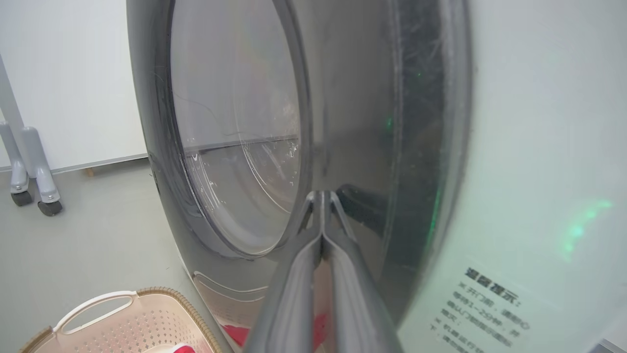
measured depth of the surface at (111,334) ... 339 mm
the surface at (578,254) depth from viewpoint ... 71 mm
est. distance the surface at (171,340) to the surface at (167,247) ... 351 mm
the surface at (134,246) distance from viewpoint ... 655 mm
